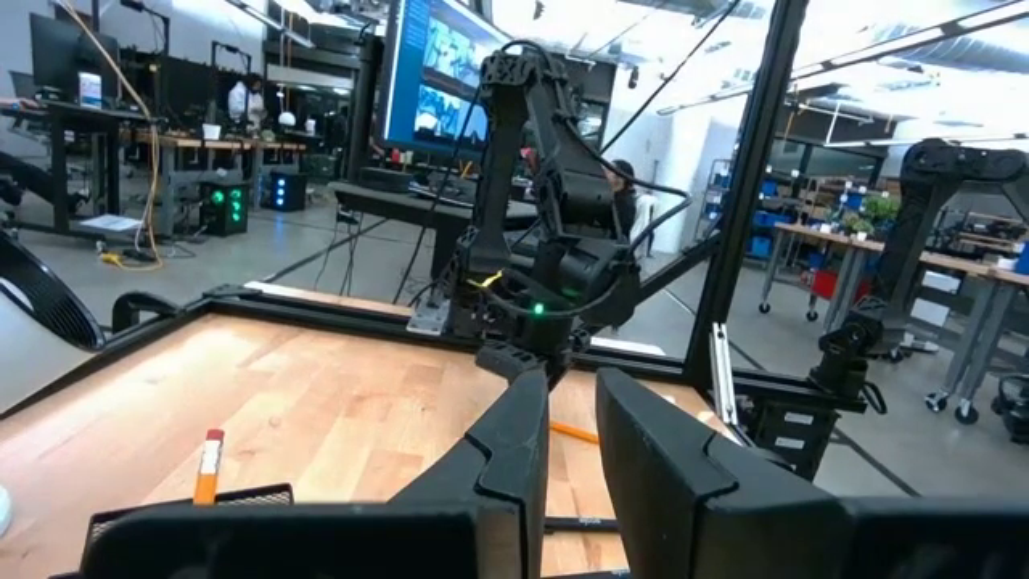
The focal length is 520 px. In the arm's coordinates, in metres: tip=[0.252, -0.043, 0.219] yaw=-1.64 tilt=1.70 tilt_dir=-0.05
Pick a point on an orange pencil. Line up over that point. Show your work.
Orange pencil: pixel (204, 491)
Where the gripper would land: below the image
Offset right in the image ≈ -0.128 m
Offset up in the image ≈ 0.096 m
Image right, in the arm's axes = (cos(yaw), sin(yaw)) = (cos(-1.64), sin(-1.64)) = (-0.069, -0.998)
Image up, in the arm's axes = (-sin(yaw), cos(yaw)) = (0.998, -0.069)
Move = offset right × image right + offset up × image up = -0.128 × (-0.069, -0.998) + 0.096 × (0.998, -0.069) = (0.105, 0.121) m
New position = tip + move = (0.252, -0.043) + (0.105, 0.121) = (0.357, 0.078) m
Distance to move = √(0.105² + 0.121²) = 0.160 m
Lined up already (within 0.02 m)? 0.160 ≥ 0.02, so no
